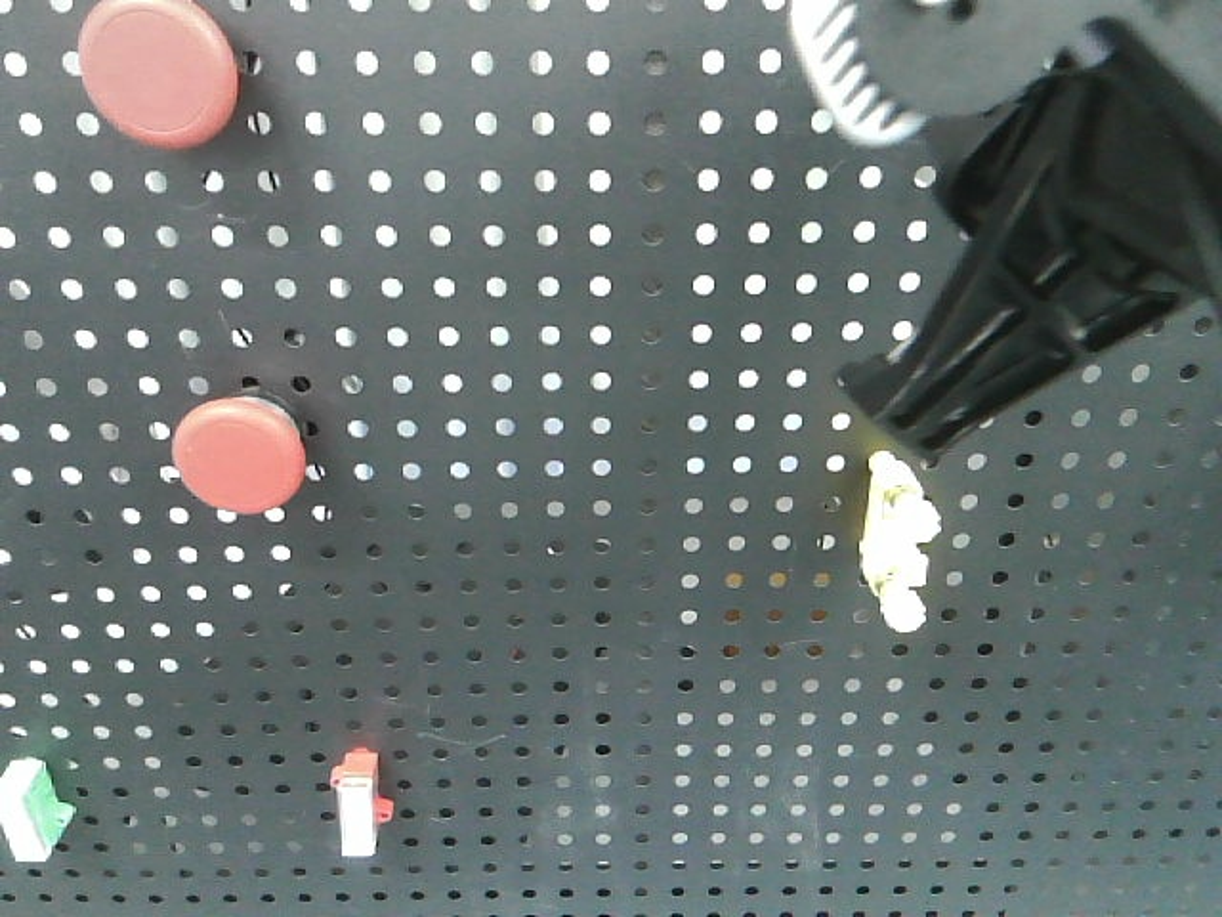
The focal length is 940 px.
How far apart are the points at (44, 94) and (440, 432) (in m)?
0.14
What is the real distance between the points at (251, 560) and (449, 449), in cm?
8.4
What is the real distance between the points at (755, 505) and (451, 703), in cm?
14.0
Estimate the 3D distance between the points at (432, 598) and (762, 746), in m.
0.14
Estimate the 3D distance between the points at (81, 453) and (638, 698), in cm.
21.3
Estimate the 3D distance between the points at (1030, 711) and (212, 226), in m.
0.34
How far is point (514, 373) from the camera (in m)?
0.30
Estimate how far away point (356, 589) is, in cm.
33.3
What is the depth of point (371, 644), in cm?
34.4
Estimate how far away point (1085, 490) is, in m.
0.32
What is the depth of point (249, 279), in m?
0.28
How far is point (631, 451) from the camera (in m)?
0.31
